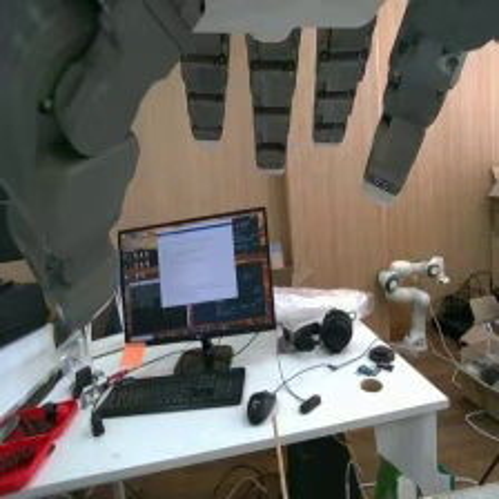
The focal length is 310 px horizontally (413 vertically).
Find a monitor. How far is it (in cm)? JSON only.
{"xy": [199, 279], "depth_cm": 106.2}
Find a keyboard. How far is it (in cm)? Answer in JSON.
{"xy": [221, 388], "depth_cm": 90.2}
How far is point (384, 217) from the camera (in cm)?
261.3
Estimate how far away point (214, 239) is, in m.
1.06
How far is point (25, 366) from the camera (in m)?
1.12
